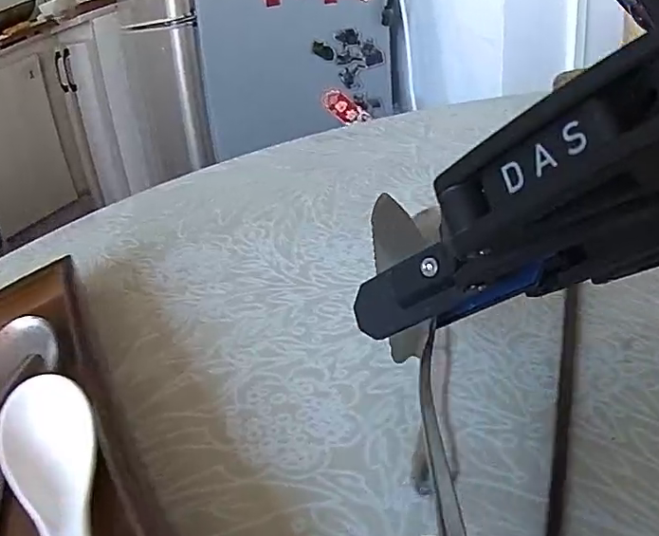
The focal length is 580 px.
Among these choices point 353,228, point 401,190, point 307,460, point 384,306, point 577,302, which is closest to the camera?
point 384,306

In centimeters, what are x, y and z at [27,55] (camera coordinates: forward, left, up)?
(177.1, 108.8, 79.9)

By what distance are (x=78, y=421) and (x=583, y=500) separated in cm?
18.1

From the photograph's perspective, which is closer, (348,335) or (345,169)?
(348,335)

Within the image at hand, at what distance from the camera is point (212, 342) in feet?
0.889

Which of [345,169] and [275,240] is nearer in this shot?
[275,240]

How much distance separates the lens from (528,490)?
0.559 ft

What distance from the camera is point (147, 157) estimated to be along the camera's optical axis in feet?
4.155

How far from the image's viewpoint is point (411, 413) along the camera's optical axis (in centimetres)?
21.1

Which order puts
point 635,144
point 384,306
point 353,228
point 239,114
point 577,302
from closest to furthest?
point 635,144
point 384,306
point 577,302
point 353,228
point 239,114

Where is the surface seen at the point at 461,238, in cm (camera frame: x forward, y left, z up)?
(11.1, -2.5, 0.6)

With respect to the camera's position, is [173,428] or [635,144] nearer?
[635,144]

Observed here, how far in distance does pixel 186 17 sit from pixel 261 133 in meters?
0.246

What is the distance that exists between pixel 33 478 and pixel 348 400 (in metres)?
0.125

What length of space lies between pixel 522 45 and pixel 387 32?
25.1 cm

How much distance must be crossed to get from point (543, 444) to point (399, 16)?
98.2 centimetres

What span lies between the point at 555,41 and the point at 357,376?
903 mm

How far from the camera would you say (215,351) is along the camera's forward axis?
264 mm

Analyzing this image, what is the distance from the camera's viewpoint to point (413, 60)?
3.490ft

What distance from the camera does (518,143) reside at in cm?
9.8

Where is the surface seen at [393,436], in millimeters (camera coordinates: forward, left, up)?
(201, -23, -60)

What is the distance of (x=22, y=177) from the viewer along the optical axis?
6.327ft

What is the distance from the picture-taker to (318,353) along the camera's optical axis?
250 millimetres
